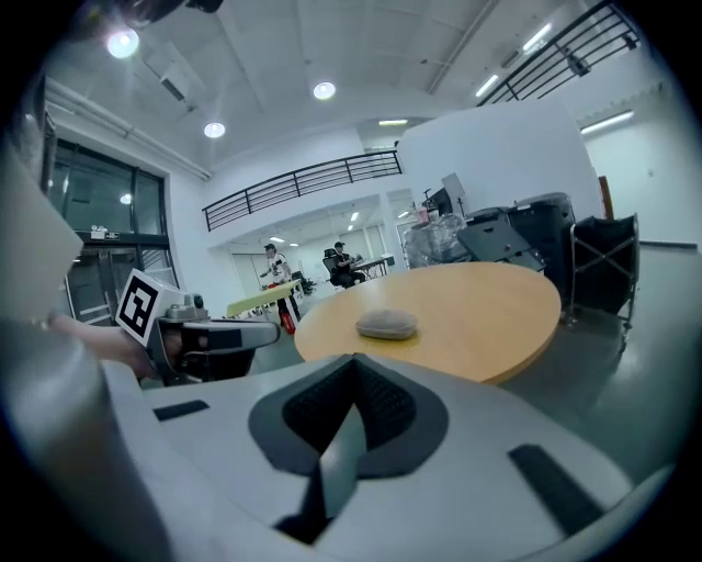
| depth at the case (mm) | 393 |
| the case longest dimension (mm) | 158 |
